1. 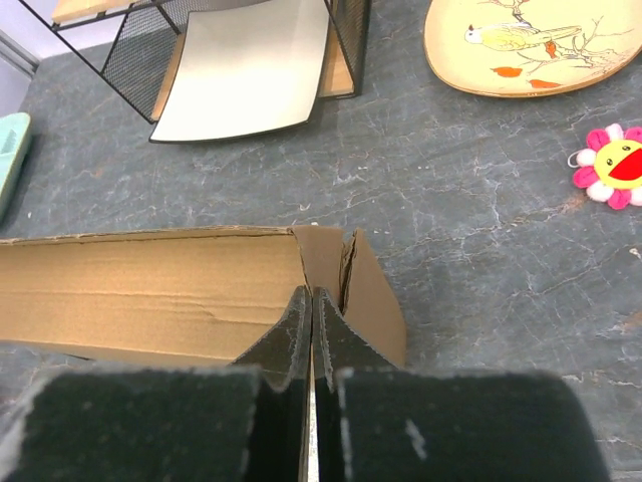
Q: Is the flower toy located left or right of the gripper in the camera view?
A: right
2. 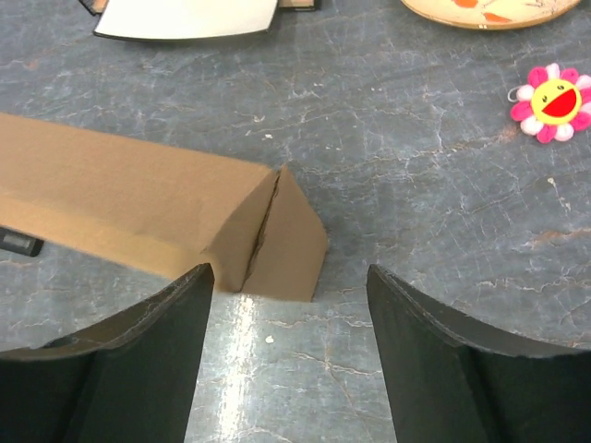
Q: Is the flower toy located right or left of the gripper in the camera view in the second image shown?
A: right
